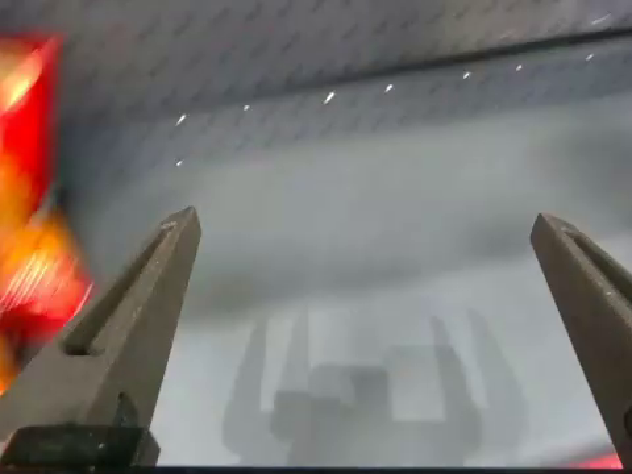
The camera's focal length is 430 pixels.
camera-to-point (x=142, y=407) distance ... 9 cm
camera range to point (x=178, y=295) ... 11 cm
point (x=393, y=203) observed depth ... 34 cm
point (x=458, y=80) depth ... 38 cm
point (x=270, y=224) vs point (x=587, y=54) nearer ... Point (x=270, y=224)
